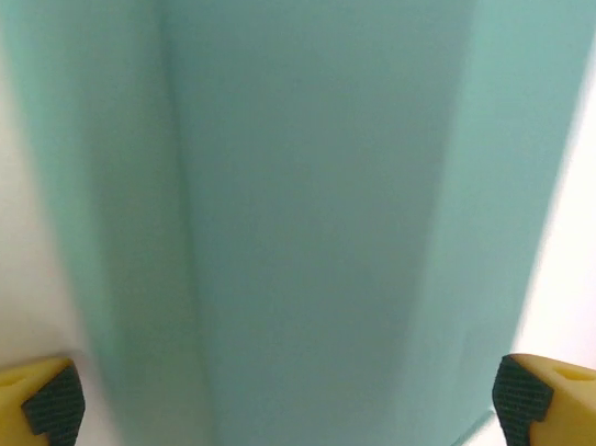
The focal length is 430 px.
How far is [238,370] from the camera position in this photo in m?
0.131

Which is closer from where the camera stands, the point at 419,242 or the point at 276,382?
the point at 276,382

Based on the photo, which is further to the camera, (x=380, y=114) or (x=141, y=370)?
(x=380, y=114)

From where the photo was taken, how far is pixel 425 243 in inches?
6.73

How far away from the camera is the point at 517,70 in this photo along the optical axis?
0.166 m

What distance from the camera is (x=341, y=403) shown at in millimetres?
174

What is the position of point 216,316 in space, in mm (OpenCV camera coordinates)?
(-22, 26, 118)

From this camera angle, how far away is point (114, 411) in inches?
4.26

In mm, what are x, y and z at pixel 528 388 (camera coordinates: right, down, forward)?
(45, 32, 85)

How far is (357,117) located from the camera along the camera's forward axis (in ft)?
0.409

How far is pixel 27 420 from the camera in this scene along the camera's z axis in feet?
0.248

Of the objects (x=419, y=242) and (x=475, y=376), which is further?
(x=475, y=376)

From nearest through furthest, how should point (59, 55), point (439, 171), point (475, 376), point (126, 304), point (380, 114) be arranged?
point (59, 55) → point (126, 304) → point (380, 114) → point (439, 171) → point (475, 376)

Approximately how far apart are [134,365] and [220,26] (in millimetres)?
84

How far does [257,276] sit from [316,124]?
46 mm

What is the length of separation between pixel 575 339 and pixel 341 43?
368 millimetres

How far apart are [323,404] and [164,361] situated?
0.078 meters

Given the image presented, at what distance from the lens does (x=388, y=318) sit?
0.568 ft

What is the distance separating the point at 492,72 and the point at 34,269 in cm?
15.7

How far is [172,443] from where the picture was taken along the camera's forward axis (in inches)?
4.91

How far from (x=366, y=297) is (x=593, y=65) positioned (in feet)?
0.523

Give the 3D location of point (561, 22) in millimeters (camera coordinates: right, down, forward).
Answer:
(106, -81, 173)

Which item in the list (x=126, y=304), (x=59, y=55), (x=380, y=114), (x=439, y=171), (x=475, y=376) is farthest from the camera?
(x=475, y=376)
